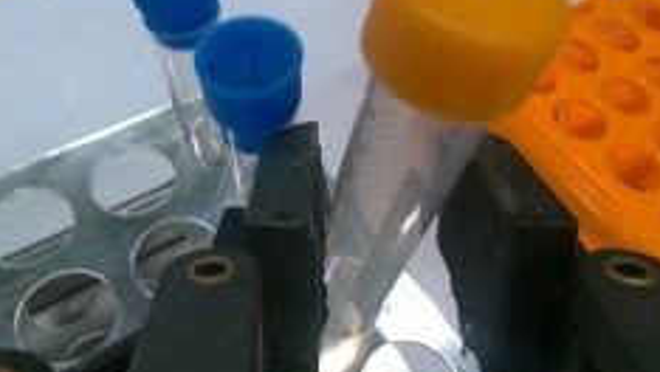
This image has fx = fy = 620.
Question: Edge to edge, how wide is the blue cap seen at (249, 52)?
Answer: ~0.012 m

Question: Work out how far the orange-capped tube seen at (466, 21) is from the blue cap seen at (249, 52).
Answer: ~0.035 m

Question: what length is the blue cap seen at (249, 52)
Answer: ~0.018 m

